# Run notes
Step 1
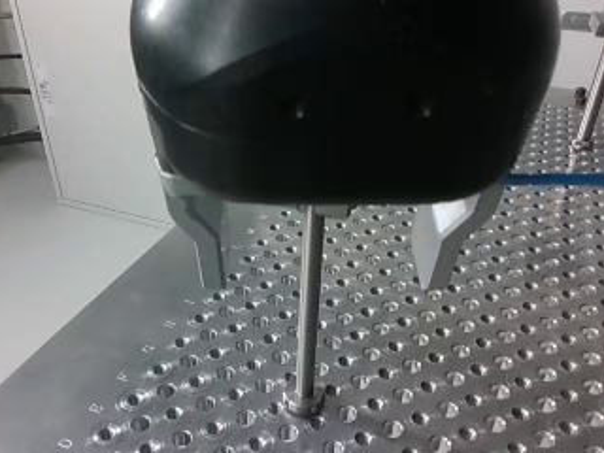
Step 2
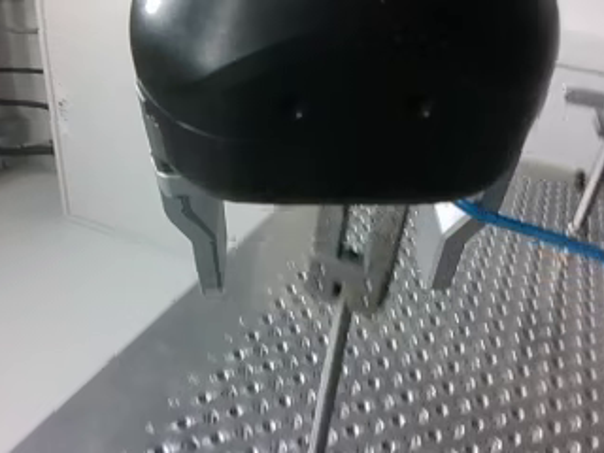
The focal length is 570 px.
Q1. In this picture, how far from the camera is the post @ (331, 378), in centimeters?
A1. 25.4 centimetres

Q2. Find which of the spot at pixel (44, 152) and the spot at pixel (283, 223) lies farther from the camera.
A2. The spot at pixel (44, 152)

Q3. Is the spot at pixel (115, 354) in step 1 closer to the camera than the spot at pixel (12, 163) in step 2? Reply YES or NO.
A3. YES

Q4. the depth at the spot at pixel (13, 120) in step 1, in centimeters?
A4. 188.9 centimetres

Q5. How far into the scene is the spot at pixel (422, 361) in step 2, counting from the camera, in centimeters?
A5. 36.6 centimetres

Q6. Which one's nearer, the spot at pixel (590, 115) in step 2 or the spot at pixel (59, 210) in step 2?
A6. The spot at pixel (590, 115) in step 2

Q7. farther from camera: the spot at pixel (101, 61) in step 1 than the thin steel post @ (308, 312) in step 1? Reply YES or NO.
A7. YES

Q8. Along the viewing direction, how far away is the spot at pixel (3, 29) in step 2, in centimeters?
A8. 177.5 centimetres

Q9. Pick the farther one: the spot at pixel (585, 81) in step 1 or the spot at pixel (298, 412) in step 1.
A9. The spot at pixel (585, 81) in step 1

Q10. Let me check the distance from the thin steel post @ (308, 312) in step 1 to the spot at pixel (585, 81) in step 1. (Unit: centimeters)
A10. 96.0 centimetres

